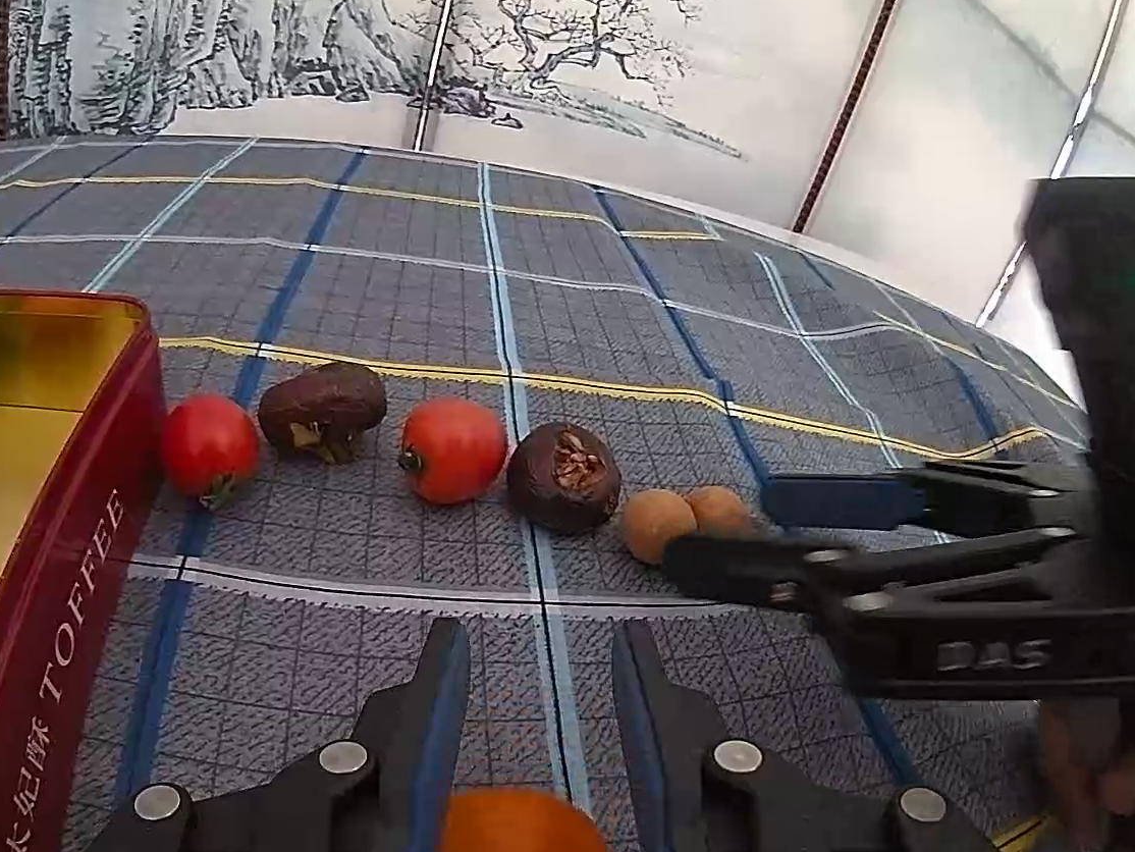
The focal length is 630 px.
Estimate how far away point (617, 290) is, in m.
0.35
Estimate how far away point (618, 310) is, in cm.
32.8
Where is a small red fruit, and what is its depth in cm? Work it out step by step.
Pixel: (454, 444)
Opposite edges: (447, 503), (459, 398)
Apparent size = √((459 − 447)² + (503 − 398)²) = 106 px
Physical size ≈ 3.2 cm
Depth = focal length × physical size / apparent size = 630 × 3.2 / 106 = 19.0 cm
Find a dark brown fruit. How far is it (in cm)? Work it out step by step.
Pixel: (561, 472)
Opposite edges: (513, 455), (617, 502)
Apparent size = √((617 − 513)² + (502 − 455)²) = 114 px
Physical size ≈ 3.6 cm
Depth = focal length × physical size / apparent size = 630 × 3.6 / 114 = 19.9 cm
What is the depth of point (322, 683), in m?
0.14
